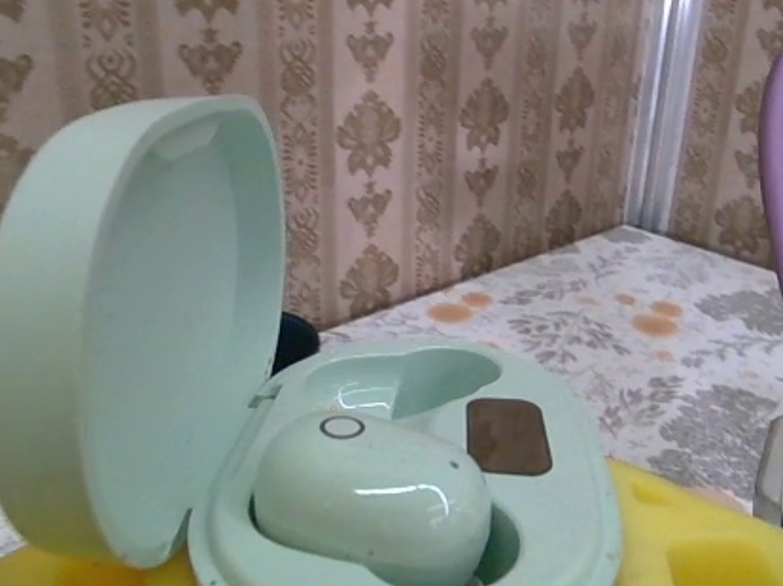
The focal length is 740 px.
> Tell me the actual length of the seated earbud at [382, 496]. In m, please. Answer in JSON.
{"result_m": 0.020}
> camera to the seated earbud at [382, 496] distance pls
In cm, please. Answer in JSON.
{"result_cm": 6.1}
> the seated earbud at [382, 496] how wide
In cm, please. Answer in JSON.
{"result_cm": 1.2}
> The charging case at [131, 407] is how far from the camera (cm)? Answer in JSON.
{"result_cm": 6.7}
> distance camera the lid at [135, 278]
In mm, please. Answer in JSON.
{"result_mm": 69}
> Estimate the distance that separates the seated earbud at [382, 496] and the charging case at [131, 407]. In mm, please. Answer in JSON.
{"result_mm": 25}
